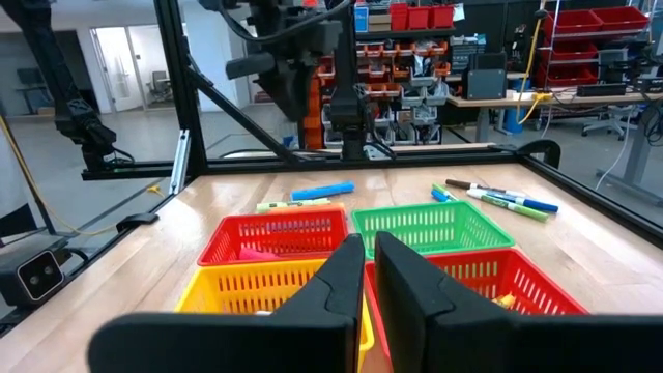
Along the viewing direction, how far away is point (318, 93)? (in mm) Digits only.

2419

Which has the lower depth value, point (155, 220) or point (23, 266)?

point (23, 266)

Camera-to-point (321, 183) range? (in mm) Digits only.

690

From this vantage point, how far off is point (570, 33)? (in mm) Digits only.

3134

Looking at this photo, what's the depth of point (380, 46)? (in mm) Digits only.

2082

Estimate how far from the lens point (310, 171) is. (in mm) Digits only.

764

